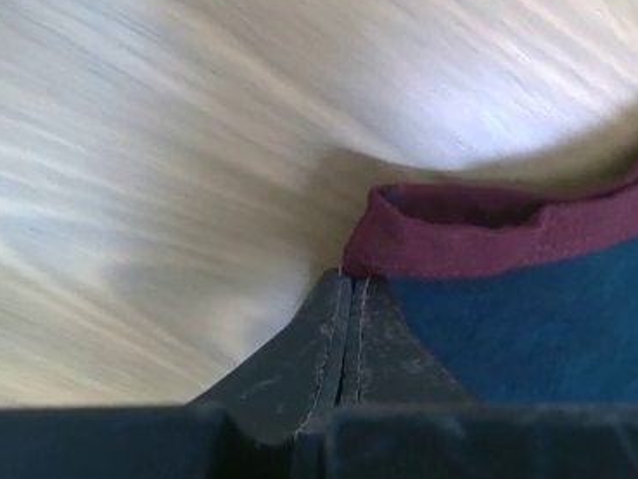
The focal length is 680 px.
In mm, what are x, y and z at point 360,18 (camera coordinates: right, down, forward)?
(9, -49, 148)

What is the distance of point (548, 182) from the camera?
166 mm

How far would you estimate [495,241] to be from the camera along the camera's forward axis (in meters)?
0.167

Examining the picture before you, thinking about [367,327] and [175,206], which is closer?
[367,327]

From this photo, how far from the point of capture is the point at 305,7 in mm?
146

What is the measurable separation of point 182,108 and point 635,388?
0.481 feet

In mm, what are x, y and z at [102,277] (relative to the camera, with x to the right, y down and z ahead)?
(-50, 9, 163)

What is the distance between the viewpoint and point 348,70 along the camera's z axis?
15.2cm

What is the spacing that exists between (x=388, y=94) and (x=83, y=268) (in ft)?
0.265

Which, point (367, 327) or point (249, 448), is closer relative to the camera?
point (249, 448)

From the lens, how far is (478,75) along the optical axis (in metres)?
0.155

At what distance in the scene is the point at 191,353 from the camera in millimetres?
172

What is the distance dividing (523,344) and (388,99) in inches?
3.06

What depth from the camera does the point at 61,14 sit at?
14.2 centimetres

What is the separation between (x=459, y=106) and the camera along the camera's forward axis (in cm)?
15.7

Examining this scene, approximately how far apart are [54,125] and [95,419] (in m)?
0.127

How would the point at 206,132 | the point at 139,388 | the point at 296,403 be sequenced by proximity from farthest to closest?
the point at 139,388
the point at 206,132
the point at 296,403

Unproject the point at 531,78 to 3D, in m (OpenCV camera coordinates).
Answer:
(0.051, -0.039, 0.156)

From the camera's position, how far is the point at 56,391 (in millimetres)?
171

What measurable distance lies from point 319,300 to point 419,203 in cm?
4.9

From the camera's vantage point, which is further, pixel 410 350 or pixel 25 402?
pixel 25 402

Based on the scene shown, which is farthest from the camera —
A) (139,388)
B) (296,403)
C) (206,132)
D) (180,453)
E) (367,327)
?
(139,388)

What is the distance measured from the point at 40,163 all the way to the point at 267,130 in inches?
1.94
